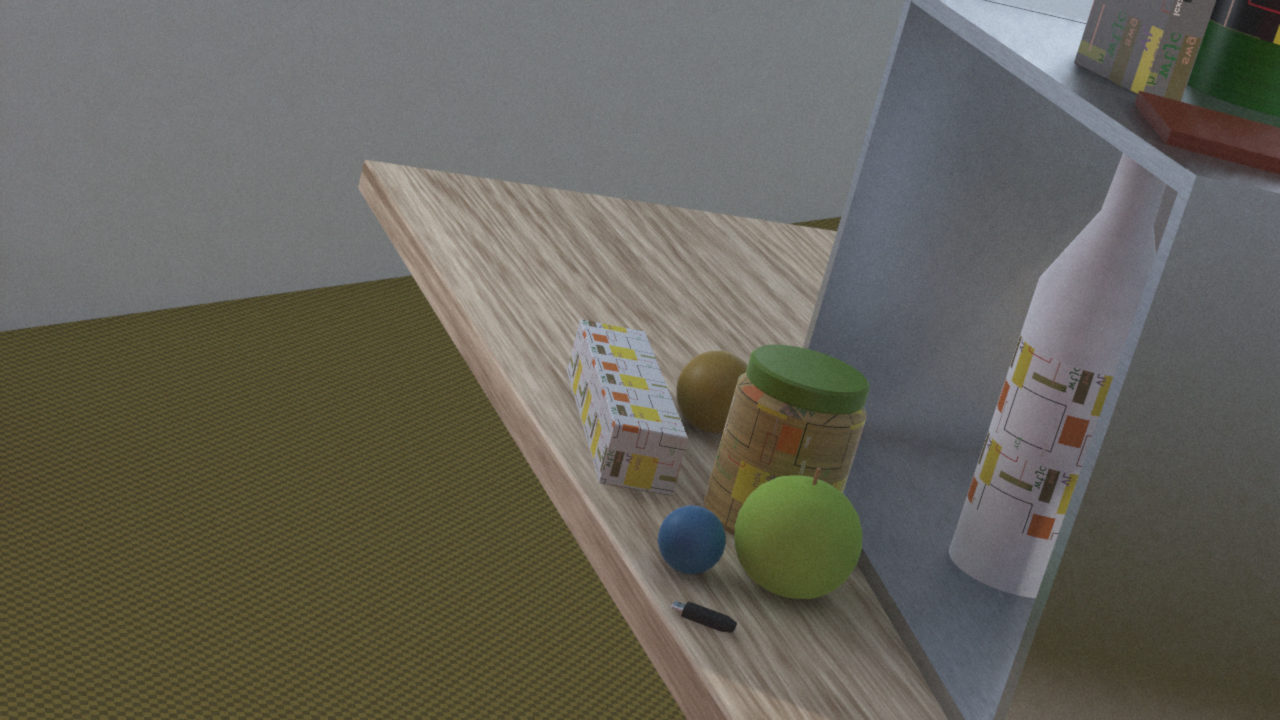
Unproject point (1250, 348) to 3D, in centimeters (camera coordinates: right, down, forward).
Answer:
(29.4, -0.6, 98.6)

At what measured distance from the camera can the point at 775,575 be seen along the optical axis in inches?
46.24

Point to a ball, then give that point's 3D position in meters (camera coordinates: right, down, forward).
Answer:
(709, 388), at (0.047, 0.019, 1.394)

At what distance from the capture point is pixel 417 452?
144.21 inches

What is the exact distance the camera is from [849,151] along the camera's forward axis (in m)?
5.968

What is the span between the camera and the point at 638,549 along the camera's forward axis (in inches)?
47.81

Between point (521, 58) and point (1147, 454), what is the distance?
3693 mm

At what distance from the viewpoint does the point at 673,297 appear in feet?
5.578

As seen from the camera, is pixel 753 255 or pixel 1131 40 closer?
pixel 1131 40

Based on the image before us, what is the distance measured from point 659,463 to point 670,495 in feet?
0.079

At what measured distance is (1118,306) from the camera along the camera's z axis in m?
1.204

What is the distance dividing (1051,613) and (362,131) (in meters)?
3.384

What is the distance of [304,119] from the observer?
4.109 meters

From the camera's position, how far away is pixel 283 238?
4.199 meters

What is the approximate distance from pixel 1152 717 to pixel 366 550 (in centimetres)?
230.3

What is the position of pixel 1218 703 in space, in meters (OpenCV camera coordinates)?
(0.299, 0.178, 1.062)

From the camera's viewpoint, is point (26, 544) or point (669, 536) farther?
point (26, 544)

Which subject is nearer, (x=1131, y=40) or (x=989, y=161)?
(x=1131, y=40)

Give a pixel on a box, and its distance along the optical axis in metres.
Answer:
(626,409), 1.308 metres
